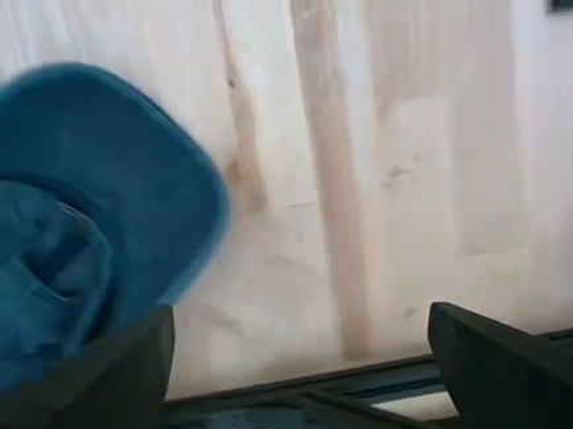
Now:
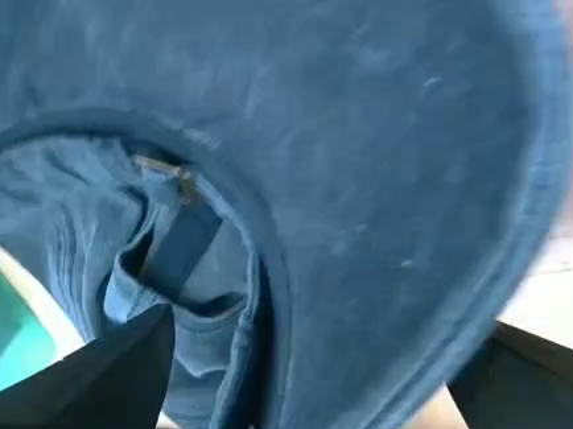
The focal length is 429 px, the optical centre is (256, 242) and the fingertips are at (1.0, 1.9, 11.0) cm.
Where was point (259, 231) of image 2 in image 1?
[117, 248]
